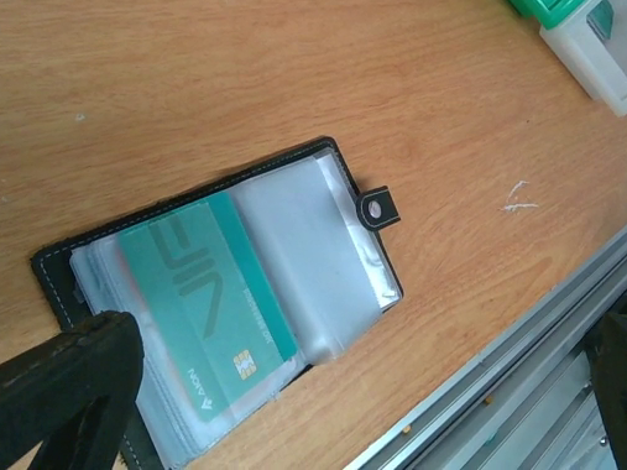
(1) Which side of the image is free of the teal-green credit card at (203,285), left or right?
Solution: right
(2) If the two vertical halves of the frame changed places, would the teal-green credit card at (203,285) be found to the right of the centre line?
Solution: yes
